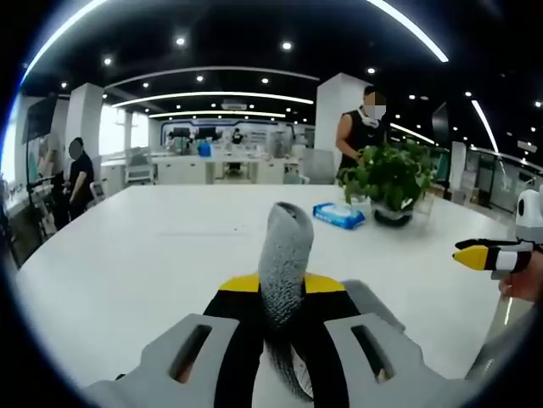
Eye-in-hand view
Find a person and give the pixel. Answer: [361, 127]
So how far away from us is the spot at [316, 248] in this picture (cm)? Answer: 44 cm
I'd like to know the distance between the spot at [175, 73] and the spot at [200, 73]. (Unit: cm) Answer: 59 cm
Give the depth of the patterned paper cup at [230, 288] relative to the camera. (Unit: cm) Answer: No patterned paper cup visible
